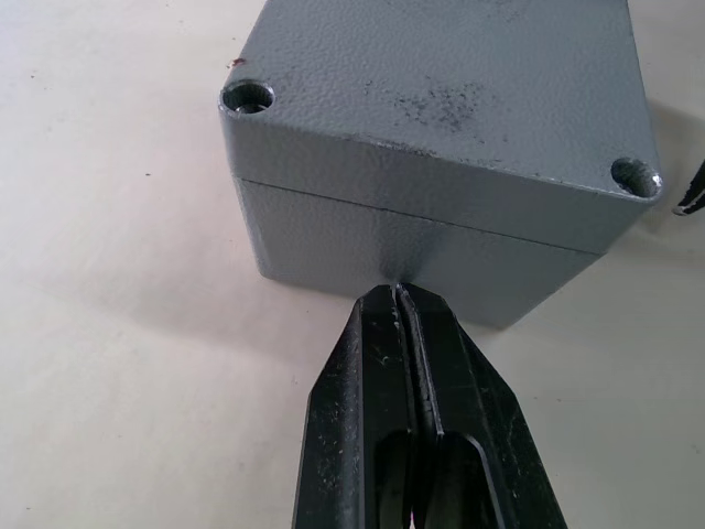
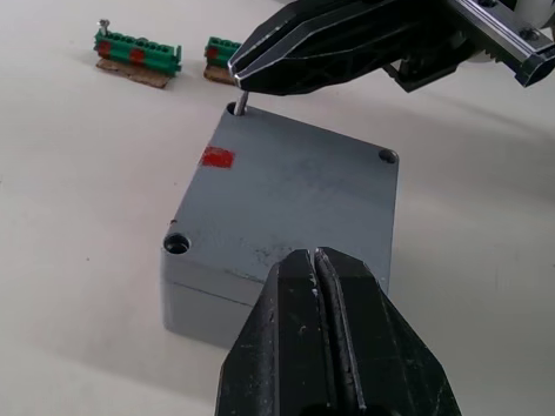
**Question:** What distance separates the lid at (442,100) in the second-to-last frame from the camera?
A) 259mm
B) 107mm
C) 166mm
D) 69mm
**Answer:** D)

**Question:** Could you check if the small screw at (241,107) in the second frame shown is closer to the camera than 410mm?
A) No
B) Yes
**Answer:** B)

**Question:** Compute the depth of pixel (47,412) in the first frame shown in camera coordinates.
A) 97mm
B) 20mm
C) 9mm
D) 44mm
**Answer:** A)

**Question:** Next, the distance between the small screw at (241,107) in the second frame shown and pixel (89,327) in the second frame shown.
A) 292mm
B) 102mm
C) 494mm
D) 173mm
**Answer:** B)

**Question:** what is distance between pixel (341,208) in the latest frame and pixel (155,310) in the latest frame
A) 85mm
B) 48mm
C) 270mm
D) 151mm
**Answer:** A)

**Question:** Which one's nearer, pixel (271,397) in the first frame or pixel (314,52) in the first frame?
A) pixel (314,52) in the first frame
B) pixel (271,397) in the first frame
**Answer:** A)

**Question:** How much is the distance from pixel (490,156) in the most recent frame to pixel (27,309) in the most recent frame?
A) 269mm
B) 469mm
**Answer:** A)

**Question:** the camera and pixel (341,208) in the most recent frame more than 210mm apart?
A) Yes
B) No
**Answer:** B)

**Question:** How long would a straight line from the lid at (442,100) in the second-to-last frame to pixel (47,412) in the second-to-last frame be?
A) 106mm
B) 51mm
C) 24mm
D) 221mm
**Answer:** A)

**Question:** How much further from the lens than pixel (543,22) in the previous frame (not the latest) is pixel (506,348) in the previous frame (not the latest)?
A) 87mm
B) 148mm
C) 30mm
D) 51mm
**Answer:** C)

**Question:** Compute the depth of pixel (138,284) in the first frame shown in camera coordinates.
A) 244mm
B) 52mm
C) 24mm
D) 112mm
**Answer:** D)

